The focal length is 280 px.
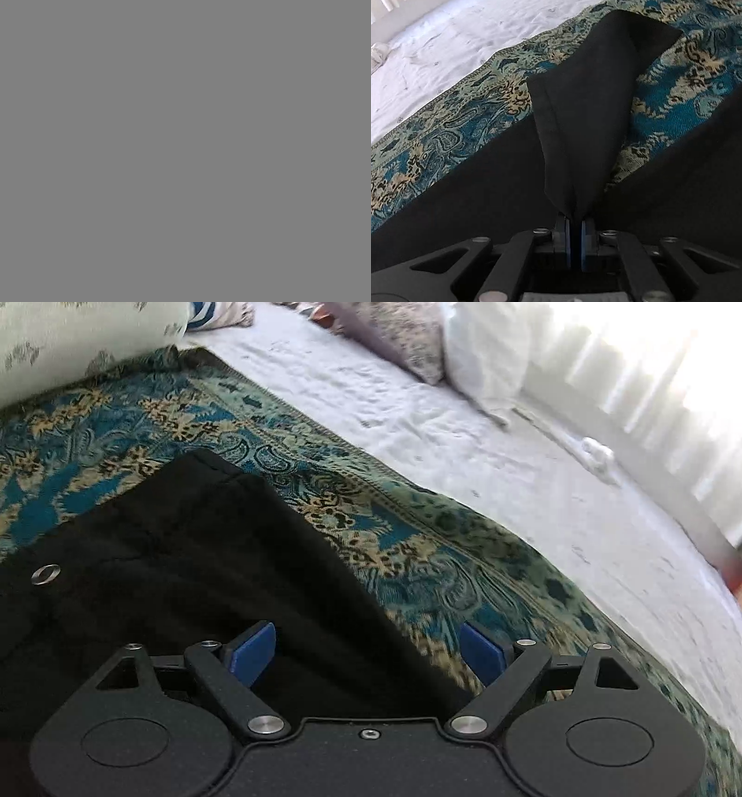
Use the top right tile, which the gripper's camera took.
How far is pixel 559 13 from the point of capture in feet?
1.441

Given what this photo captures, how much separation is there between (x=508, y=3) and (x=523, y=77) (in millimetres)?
431

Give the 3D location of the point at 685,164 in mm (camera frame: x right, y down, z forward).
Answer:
(81, 8, 163)

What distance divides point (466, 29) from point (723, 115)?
615mm

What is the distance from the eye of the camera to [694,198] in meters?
0.149

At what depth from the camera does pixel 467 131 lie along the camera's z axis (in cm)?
29.5

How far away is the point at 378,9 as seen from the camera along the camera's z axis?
40.30 inches

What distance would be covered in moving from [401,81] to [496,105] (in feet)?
1.261

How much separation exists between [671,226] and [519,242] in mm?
93

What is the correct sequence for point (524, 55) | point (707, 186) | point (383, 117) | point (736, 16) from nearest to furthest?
point (707, 186) < point (736, 16) < point (524, 55) < point (383, 117)

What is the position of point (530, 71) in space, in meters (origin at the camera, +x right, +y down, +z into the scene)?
(-0.033, -0.096, 0.332)

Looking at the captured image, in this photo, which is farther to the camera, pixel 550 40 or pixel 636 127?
pixel 550 40

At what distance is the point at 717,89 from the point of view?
0.199 meters

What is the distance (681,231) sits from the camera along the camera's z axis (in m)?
0.138

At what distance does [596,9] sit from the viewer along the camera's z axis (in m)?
0.365

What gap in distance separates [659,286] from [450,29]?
809 millimetres

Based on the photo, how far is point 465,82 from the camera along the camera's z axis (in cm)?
38.6

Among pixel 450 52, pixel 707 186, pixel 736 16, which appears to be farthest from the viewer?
pixel 450 52

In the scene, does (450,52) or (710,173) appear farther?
(450,52)

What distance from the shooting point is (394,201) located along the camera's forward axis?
0.263m

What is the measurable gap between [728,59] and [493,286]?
25.5 centimetres

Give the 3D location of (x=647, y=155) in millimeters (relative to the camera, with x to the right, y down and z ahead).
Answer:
(62, 3, 185)

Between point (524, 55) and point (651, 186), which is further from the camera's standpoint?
point (524, 55)
